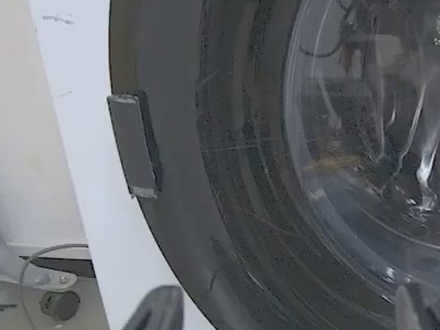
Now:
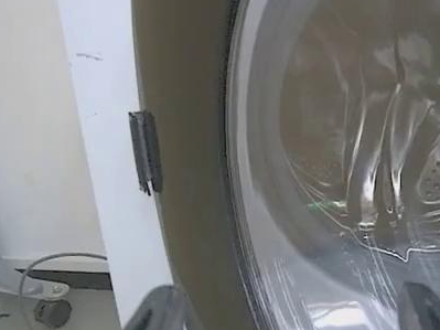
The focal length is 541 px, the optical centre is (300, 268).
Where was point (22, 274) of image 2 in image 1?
[26, 262]
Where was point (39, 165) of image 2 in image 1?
[43, 146]
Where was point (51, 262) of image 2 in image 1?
[58, 251]
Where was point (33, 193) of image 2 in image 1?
[38, 177]
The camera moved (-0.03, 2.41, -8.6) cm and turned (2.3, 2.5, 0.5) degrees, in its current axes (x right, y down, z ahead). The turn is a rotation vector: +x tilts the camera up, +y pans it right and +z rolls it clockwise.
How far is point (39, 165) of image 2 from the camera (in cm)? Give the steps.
Same point in image 1: (43, 146)
Lens distortion: small
Without the rotation = (43, 146) rotated by (-2.3, -2.5, -0.5) degrees = (15, 169)
Disparity in x = 15 − 39 = -24 px
Pixels from centre = 15 − 300 = -285 px
Depth = (focal length × move right − pixels from centre × move ahead) ÷ disparity = (541 × (-0.03) − (-285) × (-8.6)) ÷ (-24) = (-16.23 − 2451) ÷ (-24) = -2467.23 ÷ (-24) = 102.8 cm
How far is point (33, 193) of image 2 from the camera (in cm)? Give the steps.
Same point in image 1: (38, 177)
Lens distortion: small
Without the rotation = (38, 177) rotated by (-2.3, -2.5, -0.5) degrees = (9, 200)
Disparity in x = 9 − 33 = -24 px
Pixels from centre = 9 − 300 = -291 px
Depth = (focal length × move right − pixels from centre × move ahead) ÷ disparity = (541 × (-0.03) − (-291) × (-8.6)) ÷ (-24) = (-16.23 − 2502.6) ÷ (-24) = -2518.83 ÷ (-24) = 105.0 cm
